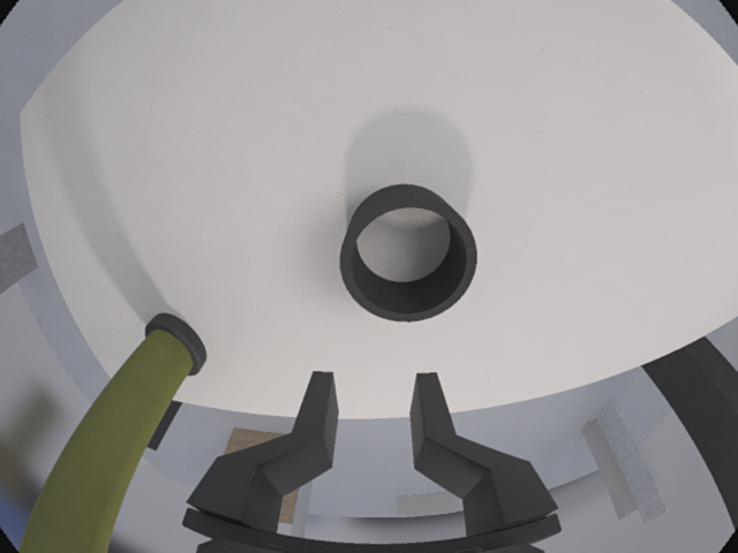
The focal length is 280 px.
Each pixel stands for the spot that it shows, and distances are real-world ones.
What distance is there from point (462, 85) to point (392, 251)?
14.4cm

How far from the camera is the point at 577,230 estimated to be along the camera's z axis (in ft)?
0.679

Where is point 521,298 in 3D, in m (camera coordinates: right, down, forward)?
(0.149, 0.022, 0.242)

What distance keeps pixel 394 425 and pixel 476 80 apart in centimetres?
193.8

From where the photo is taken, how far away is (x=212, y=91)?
16.4 centimetres

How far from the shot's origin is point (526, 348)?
27.2 cm

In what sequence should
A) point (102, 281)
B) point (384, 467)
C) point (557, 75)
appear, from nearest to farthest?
point (557, 75)
point (102, 281)
point (384, 467)

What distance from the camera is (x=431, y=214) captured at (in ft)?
0.688

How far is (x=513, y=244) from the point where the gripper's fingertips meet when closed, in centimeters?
19.1

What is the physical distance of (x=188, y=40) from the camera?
5.45 inches

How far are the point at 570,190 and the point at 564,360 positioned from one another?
0.710 feet

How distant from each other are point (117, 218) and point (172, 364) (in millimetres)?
176

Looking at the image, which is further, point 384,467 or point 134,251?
point 384,467

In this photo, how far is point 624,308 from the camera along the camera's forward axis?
24.5cm

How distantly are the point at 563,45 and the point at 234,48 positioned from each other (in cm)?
26.8

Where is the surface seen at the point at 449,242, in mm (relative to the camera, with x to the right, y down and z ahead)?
(66, -28, 220)

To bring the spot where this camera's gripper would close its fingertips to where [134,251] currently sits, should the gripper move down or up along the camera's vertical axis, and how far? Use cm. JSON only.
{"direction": "up", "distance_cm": 6.8}

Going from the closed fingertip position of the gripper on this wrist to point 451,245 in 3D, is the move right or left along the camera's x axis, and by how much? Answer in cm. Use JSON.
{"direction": "right", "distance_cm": 6.4}

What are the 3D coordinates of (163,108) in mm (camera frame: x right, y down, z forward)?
(-183, -149, 166)

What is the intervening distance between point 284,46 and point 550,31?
0.215m

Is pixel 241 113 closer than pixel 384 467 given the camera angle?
Yes

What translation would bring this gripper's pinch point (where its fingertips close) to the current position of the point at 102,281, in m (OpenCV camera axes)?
(-0.366, -0.033, 0.166)

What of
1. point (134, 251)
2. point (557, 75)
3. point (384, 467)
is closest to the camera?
point (557, 75)

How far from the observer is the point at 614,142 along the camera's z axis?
0.164 metres

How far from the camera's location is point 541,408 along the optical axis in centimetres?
164.8

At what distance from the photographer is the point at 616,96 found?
0.142m
